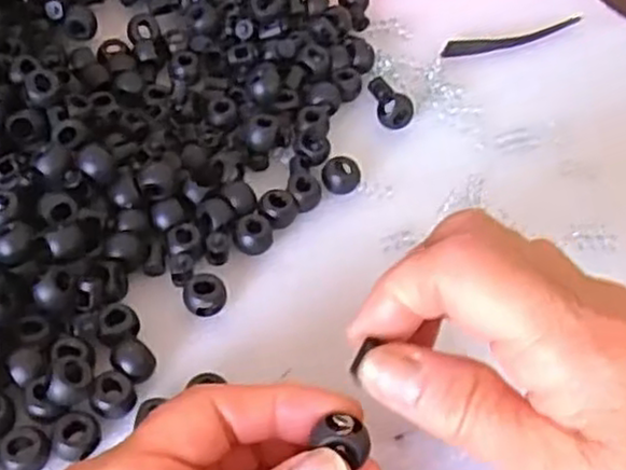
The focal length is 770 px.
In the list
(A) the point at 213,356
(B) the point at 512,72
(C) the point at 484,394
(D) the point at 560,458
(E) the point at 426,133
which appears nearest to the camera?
(D) the point at 560,458

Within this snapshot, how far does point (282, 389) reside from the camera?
237 millimetres

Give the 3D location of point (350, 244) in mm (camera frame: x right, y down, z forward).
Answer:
(16, 4, 342)

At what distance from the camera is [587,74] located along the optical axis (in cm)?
43.0

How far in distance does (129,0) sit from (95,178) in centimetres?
14.8

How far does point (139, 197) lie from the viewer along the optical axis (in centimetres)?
32.9

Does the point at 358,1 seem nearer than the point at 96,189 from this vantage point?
No

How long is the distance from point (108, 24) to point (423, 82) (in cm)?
17.5

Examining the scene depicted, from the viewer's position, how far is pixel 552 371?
0.20m

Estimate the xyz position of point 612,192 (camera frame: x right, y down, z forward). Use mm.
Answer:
(140, -20, 373)

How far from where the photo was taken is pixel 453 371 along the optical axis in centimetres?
22.2

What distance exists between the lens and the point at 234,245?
1.097 ft

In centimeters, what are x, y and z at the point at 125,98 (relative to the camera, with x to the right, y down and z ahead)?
(-9.2, -6.7, 37.5)

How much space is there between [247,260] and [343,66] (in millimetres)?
126

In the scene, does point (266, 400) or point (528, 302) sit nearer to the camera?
point (528, 302)

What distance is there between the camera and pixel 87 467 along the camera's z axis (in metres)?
0.21

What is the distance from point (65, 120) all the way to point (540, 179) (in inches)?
8.88

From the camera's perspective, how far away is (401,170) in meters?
0.37

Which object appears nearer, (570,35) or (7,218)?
(7,218)

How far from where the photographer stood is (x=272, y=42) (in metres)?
0.40

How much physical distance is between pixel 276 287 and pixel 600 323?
154 mm

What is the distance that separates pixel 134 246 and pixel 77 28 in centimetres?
14.0

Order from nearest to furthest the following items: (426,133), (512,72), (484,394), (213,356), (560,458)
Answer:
(560,458) < (484,394) < (213,356) < (426,133) < (512,72)
